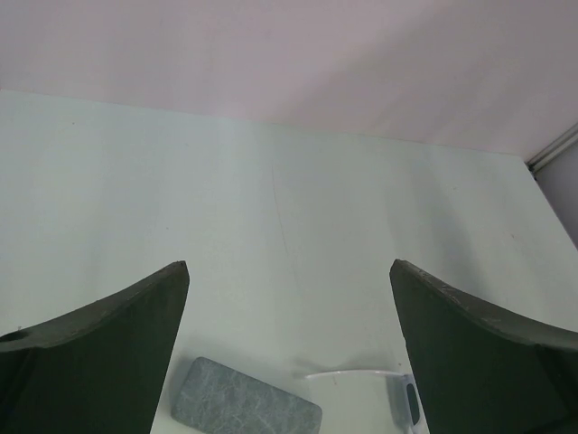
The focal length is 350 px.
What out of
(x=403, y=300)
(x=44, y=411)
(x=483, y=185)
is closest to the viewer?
(x=44, y=411)

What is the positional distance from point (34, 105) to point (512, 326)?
0.670 meters

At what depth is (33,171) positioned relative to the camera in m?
0.480

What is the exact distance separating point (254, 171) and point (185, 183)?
0.117m

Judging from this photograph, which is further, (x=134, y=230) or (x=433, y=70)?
(x=433, y=70)

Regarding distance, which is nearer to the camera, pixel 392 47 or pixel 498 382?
pixel 498 382

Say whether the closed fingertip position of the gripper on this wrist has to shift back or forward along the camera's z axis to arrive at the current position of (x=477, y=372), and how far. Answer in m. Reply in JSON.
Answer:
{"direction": "back", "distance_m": 0.068}

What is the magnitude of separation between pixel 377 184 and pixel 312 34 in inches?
11.42

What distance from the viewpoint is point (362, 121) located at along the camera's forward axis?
0.715 m

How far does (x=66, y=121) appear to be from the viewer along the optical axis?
1.768 feet

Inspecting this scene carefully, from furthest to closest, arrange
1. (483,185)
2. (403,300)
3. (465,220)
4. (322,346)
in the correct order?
(483,185) → (465,220) → (322,346) → (403,300)

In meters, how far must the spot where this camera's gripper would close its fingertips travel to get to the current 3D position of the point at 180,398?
0.298

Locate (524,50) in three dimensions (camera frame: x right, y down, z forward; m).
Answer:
(0.415, -0.303, 0.624)

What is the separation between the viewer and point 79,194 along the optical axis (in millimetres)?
481

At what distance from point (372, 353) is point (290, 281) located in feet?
0.498

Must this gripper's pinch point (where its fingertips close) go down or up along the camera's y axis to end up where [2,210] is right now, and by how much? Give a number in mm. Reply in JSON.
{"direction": "up", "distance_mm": 30}

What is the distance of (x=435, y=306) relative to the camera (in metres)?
0.103

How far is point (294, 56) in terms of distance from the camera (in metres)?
0.570

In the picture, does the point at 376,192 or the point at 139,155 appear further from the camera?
the point at 376,192

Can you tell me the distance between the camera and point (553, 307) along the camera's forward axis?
2.122ft

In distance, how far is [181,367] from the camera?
0.409 meters

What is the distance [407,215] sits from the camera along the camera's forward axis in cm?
65.8

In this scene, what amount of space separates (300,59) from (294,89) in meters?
0.060

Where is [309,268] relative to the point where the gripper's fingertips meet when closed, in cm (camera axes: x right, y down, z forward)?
(2.8, 5.5, 38.5)

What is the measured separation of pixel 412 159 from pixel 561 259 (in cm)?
37.1

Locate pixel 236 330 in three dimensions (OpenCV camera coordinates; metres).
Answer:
(-0.072, 0.141, 0.451)

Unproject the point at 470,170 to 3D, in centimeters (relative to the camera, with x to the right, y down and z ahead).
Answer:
(40.6, -11.2, 79.6)
